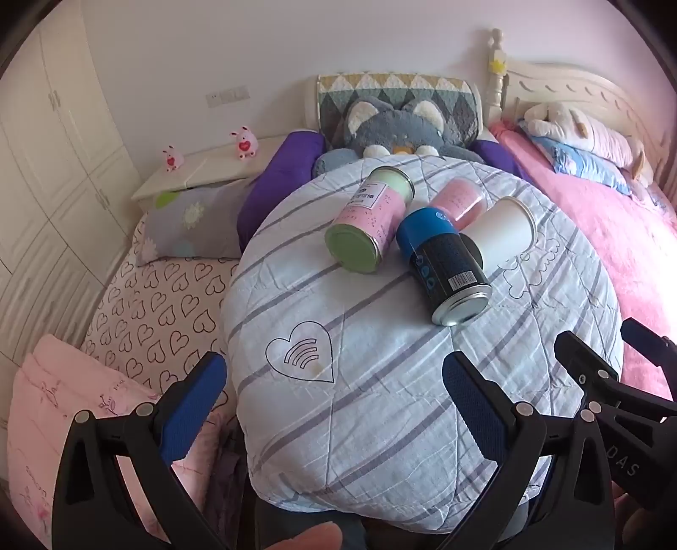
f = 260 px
- gripper opening for the pink canister seen at x=360, y=235: 5.9 centimeters
- farther one between the pink canister seen at x=360, y=235 and the grey plush cat seen at x=377, y=130: the grey plush cat
- closer: the heart-print sheet seen at x=349, y=419 or the white paper cup seen at x=504, y=232: the heart-print sheet
